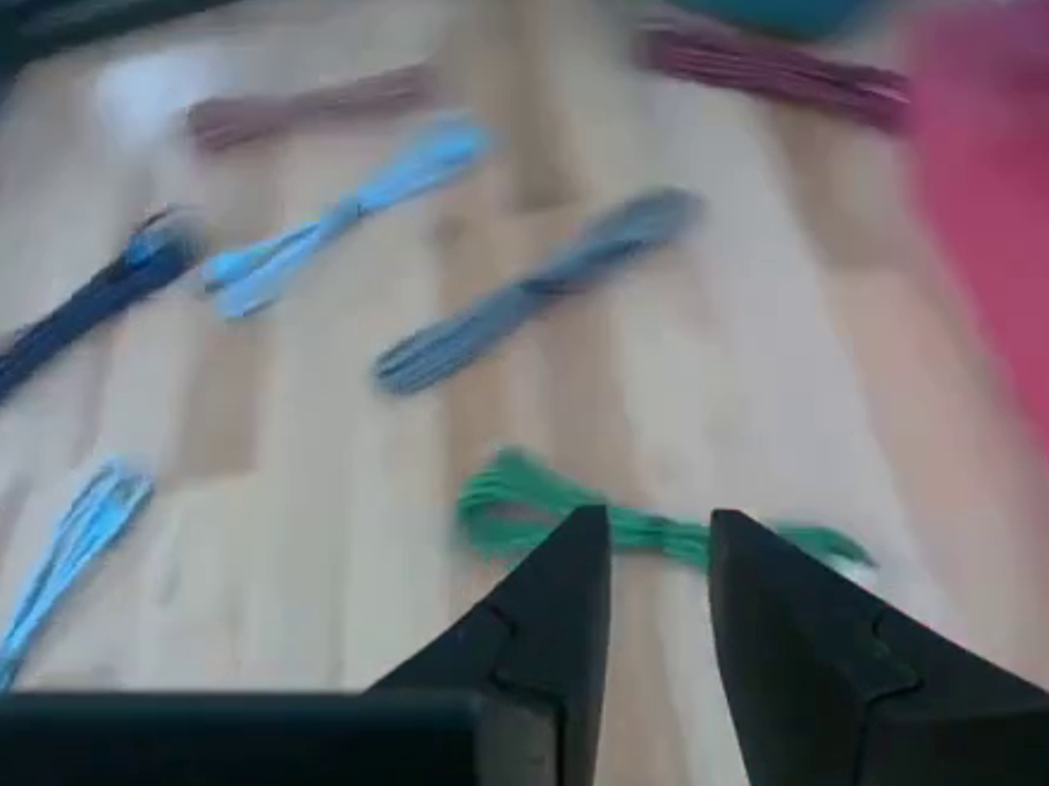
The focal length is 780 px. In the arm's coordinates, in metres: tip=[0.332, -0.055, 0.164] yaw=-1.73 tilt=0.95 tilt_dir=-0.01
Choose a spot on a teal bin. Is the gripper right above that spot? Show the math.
Teal bin: at (828, 8)
Spot straight below the gripper: (725, 746)
Gap right in the image ~ 0.084 m
Gap up in the image ~ 0.338 m
Image right, in the arm's axes = (cos(yaw), sin(yaw)) = (cos(-1.73), sin(-1.73)) = (-0.159, -0.987)
Image up, in the arm's axes = (-sin(yaw), cos(yaw)) = (0.987, -0.159)
Move = gap right * image right + gap up * image up = 0.084 * (-0.159, -0.987) + 0.338 * (0.987, -0.159) = (0.320, -0.137) m
Goal = tip + move = (0.332, -0.055) + (0.320, -0.137) = (0.652, -0.192) m
Length of the move = sqrt(0.320**2 + (-0.137)**2) = 0.348 m
Lined up (within 0.02 m)? 0.348 >= 0.02, so no
